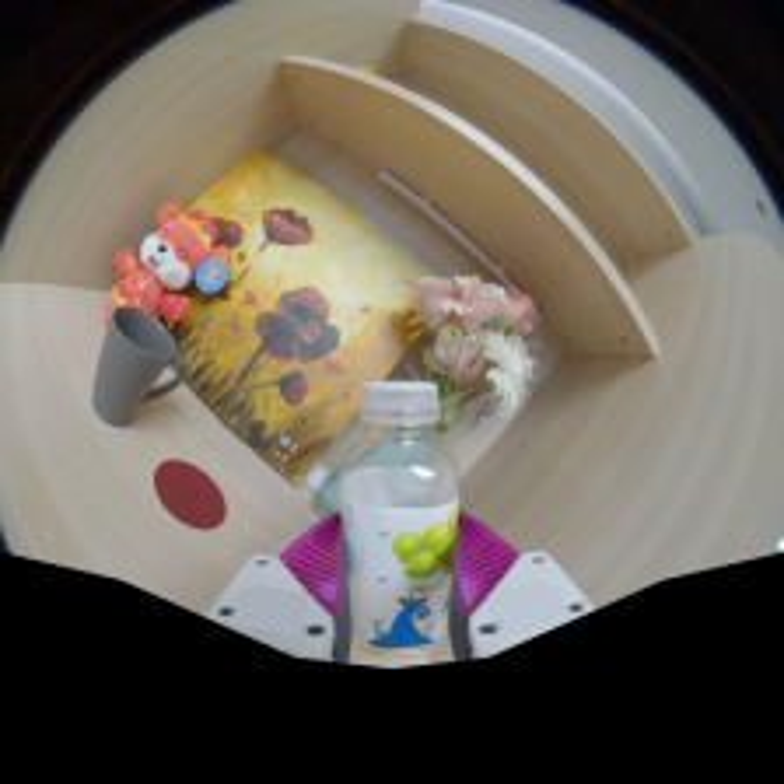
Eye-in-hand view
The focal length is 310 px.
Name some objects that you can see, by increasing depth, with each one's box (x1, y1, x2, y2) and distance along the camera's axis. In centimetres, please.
red coaster: [154, 458, 228, 528]; 25.0 cm
red plush toy: [105, 203, 242, 329]; 30.3 cm
wooden shelf: [284, 56, 658, 357]; 34.6 cm
pink and white flowers: [413, 276, 539, 430]; 38.0 cm
poppy flower painting: [178, 154, 430, 486]; 44.5 cm

